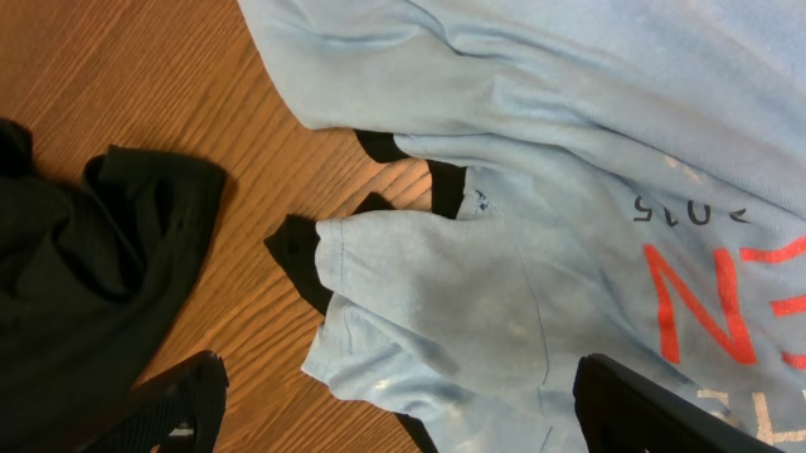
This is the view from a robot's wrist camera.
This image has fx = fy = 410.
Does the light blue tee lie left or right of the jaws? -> right
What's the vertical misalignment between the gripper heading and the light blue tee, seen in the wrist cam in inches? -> 1.7 up
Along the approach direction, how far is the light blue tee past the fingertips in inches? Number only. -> 4.4
